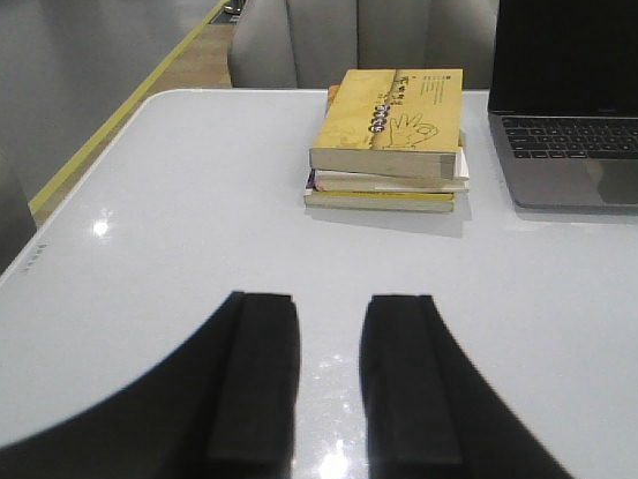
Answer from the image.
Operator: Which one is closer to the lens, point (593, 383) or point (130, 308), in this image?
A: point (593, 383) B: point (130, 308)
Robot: A
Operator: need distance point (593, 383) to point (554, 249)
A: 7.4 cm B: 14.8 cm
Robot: B
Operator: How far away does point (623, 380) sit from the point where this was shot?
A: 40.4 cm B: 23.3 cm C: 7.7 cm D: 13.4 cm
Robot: A
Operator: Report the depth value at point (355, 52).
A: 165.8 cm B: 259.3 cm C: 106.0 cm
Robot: C
